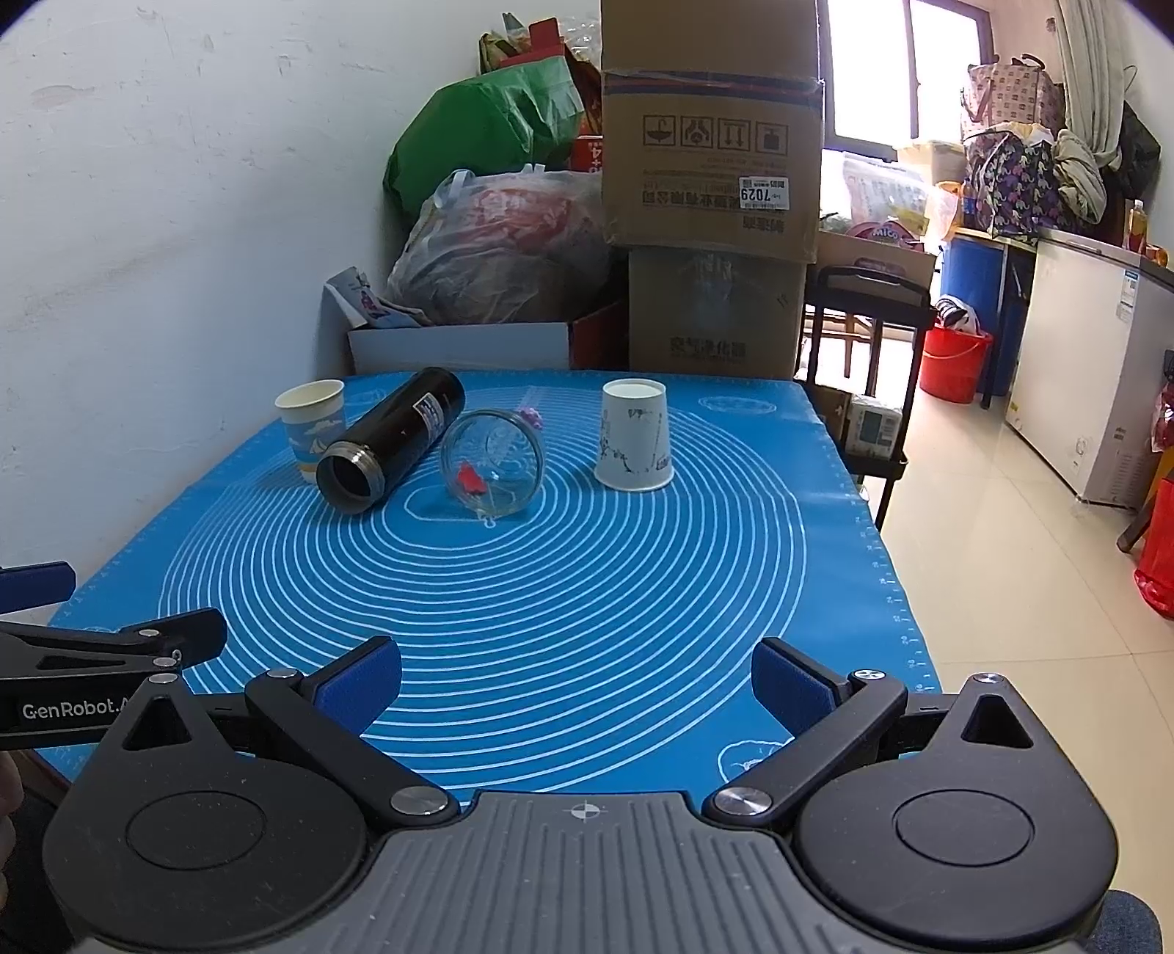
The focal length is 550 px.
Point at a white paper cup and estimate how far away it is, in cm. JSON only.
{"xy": [635, 434], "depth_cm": 43.3}
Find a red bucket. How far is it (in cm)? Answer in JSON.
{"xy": [954, 360], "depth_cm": 182.9}
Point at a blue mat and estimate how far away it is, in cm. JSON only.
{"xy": [514, 588], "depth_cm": 35.8}
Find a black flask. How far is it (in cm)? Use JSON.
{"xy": [393, 445], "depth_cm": 44.4}
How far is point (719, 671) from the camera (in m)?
0.290
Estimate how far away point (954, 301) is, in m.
1.823
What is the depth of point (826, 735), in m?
0.070
